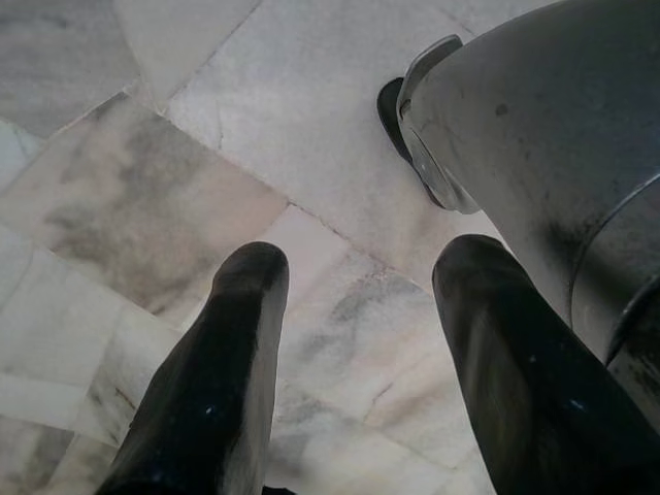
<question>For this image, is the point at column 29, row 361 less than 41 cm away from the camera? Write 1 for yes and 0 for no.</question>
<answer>0</answer>
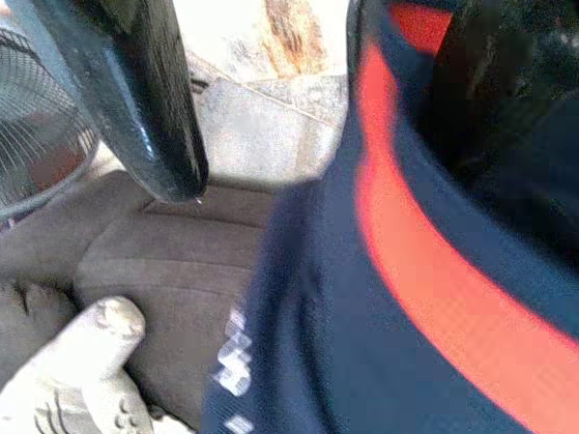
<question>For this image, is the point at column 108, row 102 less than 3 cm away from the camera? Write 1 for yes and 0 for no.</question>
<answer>0</answer>
